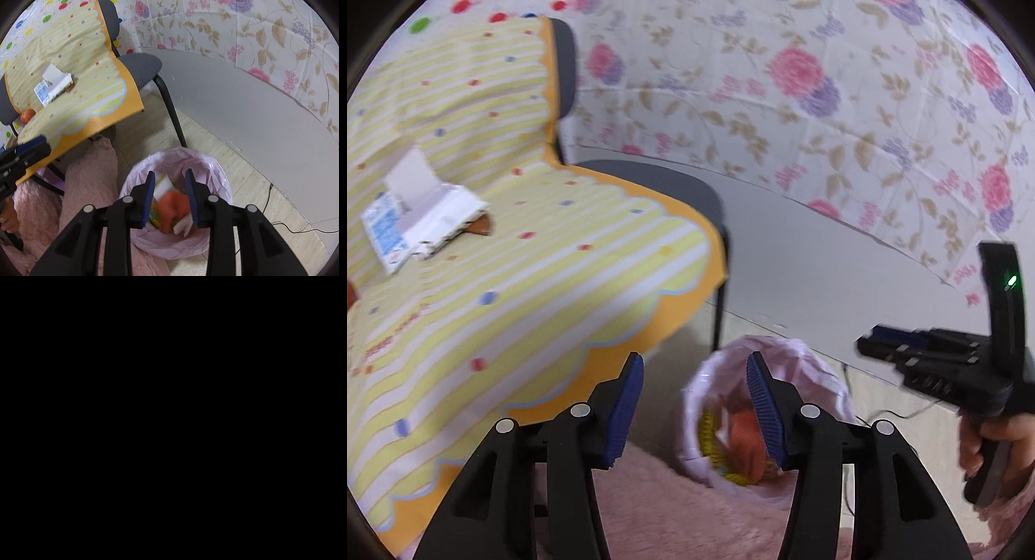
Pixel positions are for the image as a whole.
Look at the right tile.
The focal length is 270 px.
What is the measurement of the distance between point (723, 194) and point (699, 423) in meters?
0.488

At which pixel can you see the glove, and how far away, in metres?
(740, 435), 0.379 metres

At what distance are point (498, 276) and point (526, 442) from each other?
0.185 meters

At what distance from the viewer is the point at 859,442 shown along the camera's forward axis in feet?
0.199

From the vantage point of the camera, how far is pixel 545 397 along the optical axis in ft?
0.502

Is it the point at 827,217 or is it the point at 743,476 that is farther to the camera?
the point at 827,217

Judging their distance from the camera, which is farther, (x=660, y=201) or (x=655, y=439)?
(x=655, y=439)

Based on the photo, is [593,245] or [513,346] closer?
[513,346]

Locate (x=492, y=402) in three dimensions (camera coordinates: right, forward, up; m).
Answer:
(-0.134, 0.128, -0.073)

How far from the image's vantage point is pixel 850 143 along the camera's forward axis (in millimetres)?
386

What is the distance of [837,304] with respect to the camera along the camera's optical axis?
24.34 inches

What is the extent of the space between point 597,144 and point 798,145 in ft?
1.824

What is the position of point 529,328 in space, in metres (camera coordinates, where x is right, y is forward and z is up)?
(-0.117, 0.162, -0.025)

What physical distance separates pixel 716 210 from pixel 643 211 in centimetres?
9.3

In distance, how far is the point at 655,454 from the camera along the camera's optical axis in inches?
20.06

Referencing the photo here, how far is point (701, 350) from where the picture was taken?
0.730m

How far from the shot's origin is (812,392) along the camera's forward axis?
403mm

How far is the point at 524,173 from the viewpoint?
38.7 cm
